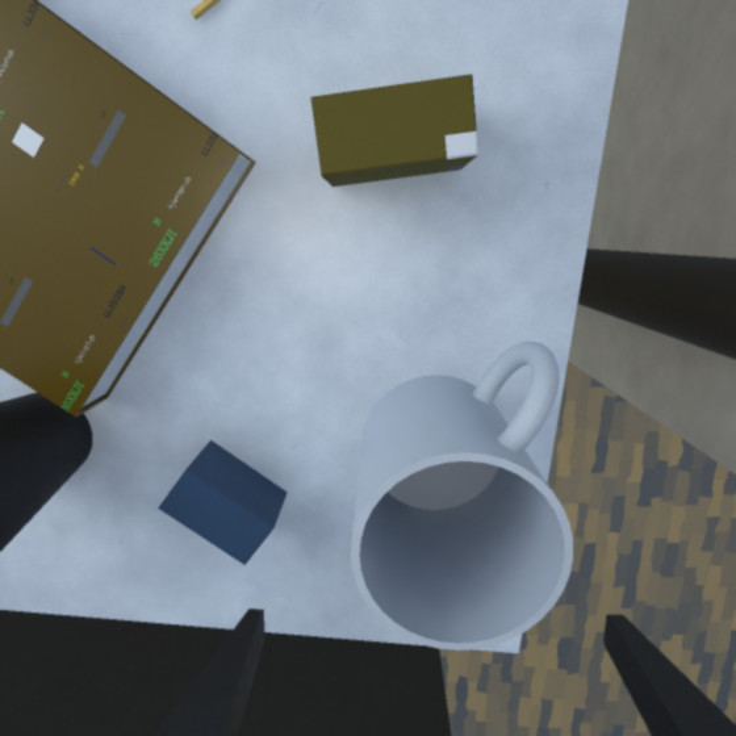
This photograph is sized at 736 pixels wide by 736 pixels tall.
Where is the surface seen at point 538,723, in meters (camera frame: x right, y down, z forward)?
(0.384, 0.801, 1.237)

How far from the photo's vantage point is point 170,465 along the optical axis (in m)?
0.30

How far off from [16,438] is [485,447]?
19.6cm

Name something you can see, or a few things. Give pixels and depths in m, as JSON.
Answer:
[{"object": "mug", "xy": [460, 518], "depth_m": 0.281}, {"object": "box", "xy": [396, 130], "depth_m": 0.207}, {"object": "block", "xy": [225, 502], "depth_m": 0.259}]

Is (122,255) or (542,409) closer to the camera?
(542,409)

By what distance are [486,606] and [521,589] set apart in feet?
0.05

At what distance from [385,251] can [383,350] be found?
49mm

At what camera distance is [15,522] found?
0.22 metres

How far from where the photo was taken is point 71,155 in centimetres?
23.1

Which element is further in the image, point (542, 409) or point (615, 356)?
point (615, 356)

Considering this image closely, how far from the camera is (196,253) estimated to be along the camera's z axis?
0.883 feet

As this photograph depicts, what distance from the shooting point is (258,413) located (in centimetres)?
28.9

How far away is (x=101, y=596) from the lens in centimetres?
31.8

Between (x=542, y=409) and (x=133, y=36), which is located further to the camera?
(x=133, y=36)

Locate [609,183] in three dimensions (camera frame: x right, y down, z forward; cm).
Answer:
(34.5, -26.4, 78.5)

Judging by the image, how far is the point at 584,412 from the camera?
1.06 meters

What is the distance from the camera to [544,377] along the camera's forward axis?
19.7 cm

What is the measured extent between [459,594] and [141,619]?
0.20 meters
